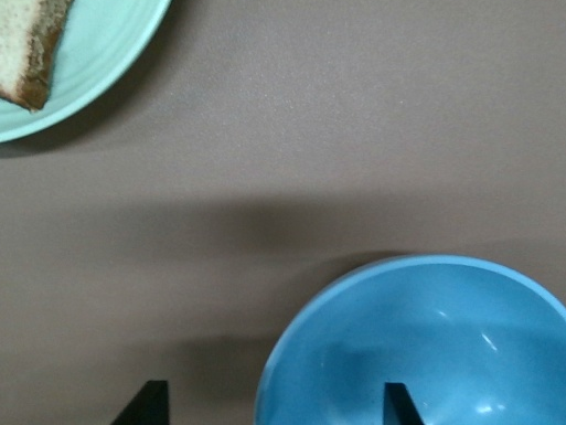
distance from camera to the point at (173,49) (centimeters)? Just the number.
19

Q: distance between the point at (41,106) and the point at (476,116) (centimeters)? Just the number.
19

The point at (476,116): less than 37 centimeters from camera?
yep

